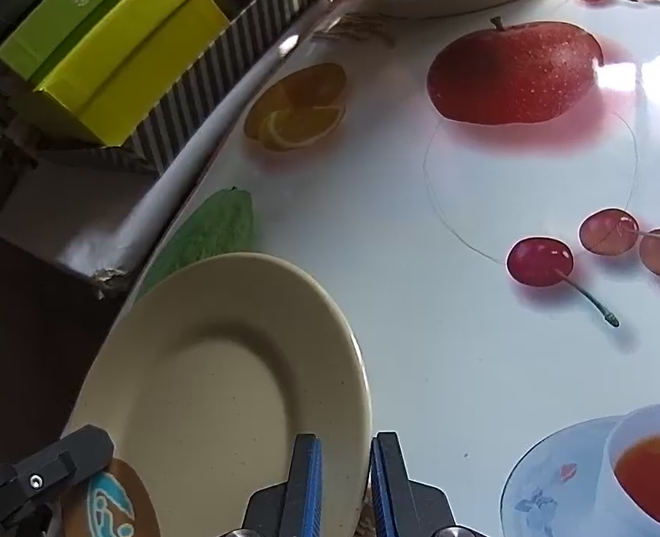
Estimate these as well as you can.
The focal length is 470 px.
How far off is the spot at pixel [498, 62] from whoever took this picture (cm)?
19.3 cm

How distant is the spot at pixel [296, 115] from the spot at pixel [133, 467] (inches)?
7.5 in

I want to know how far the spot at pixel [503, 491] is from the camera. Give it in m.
0.107 m

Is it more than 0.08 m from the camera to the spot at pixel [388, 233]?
yep

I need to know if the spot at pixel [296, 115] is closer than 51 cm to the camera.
yep

